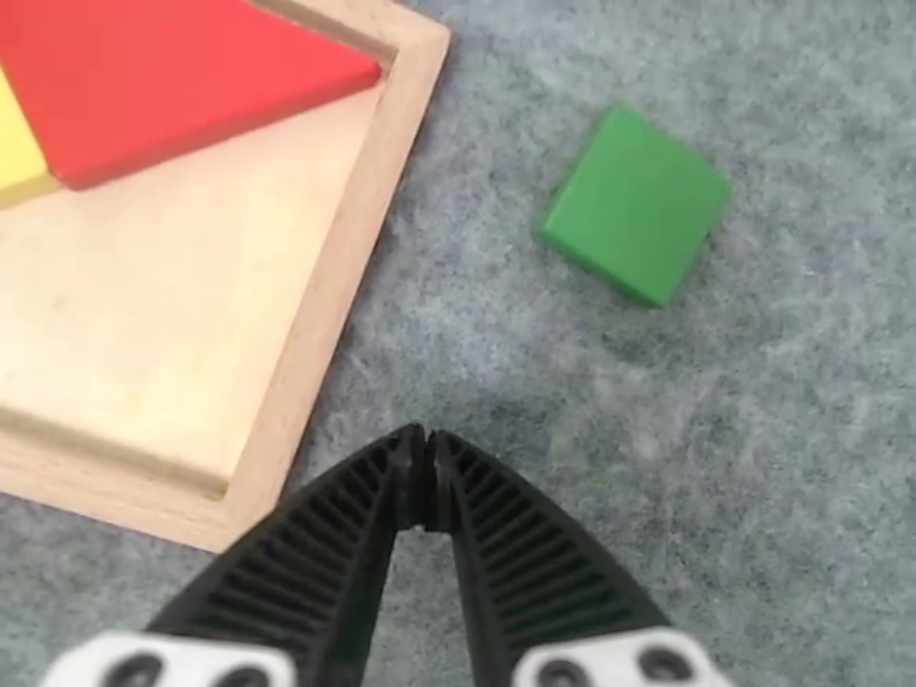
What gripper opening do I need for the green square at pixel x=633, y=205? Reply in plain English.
4 cm, roughly.
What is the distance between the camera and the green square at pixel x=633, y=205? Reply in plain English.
I'd say 15 cm.
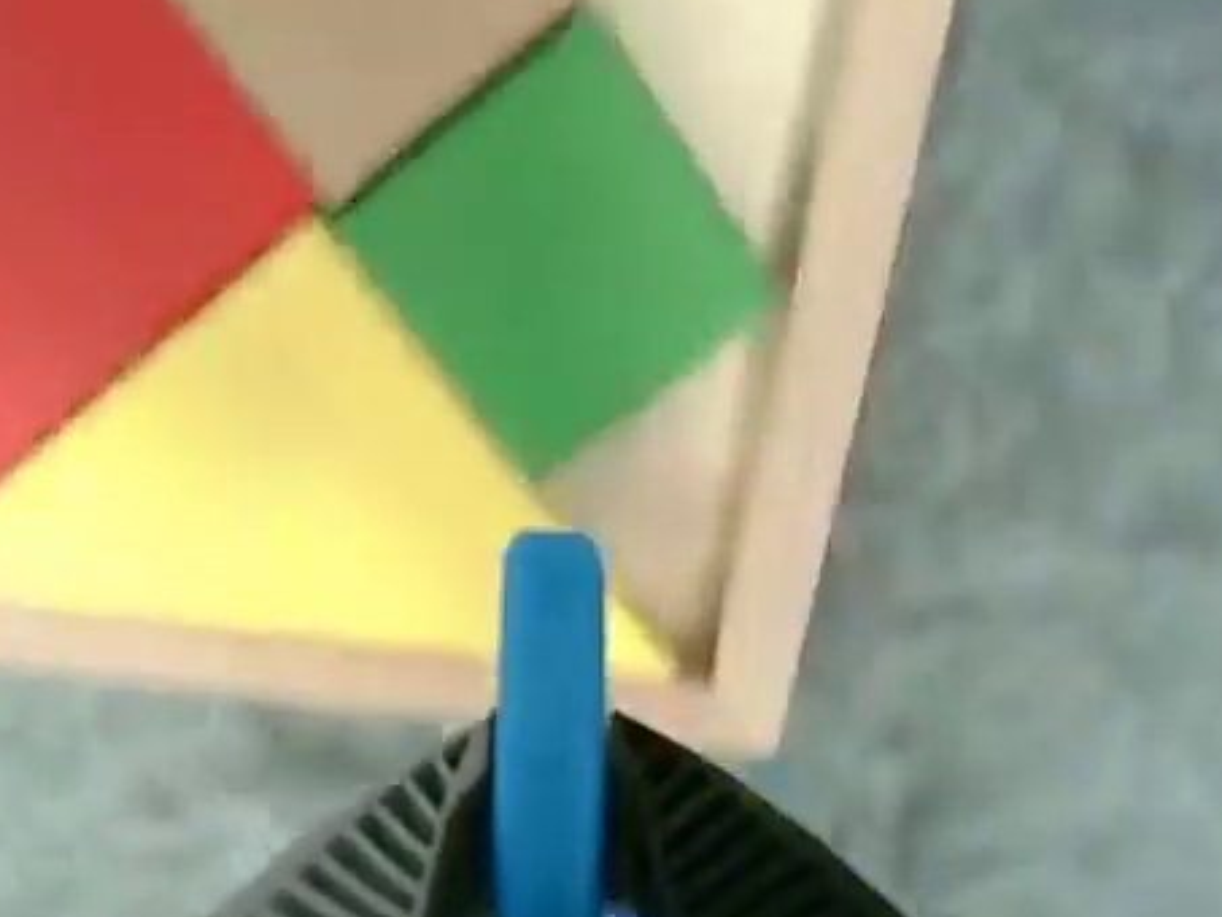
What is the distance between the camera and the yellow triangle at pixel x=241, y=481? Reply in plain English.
I'd say 15 cm.
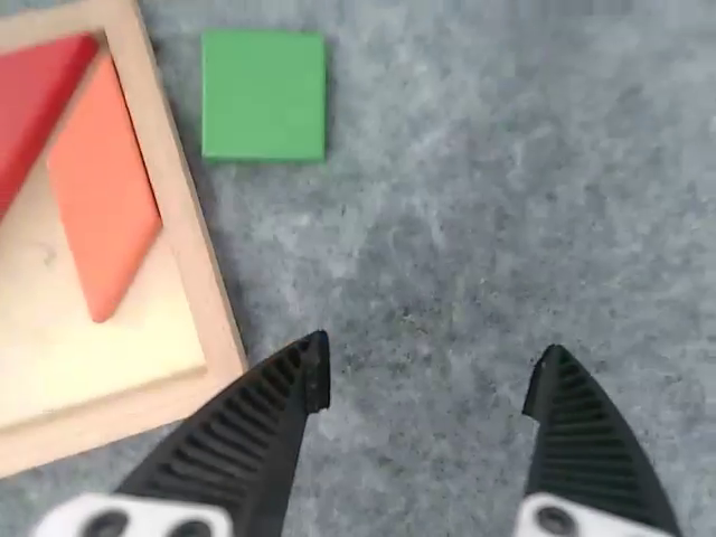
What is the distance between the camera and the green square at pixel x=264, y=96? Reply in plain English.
I'd say 15 cm.
